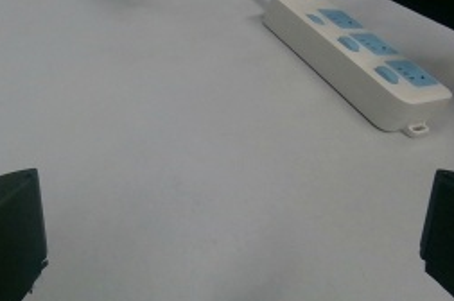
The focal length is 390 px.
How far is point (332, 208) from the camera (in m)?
0.218
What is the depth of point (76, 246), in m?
0.162
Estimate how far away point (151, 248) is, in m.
0.171
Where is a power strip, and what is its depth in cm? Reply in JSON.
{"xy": [381, 81], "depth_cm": 28.4}
